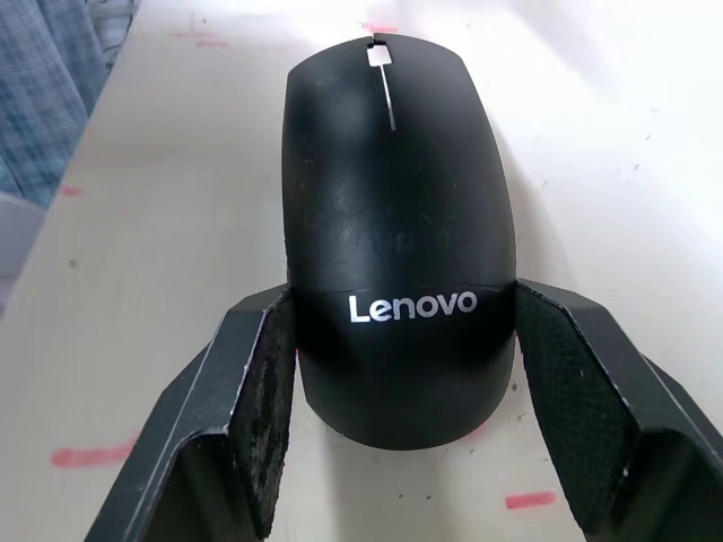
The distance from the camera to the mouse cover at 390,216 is 0.092 m.
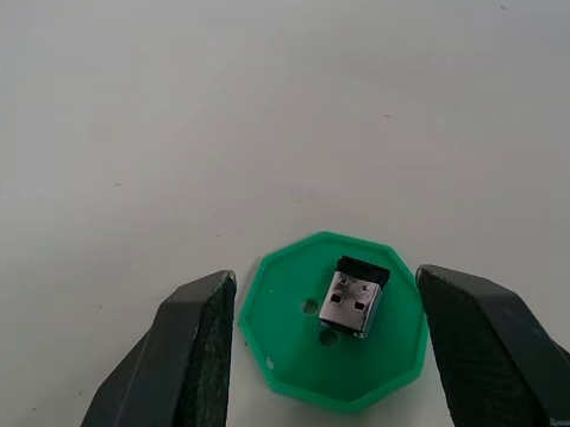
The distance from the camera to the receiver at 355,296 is 0.119 m.
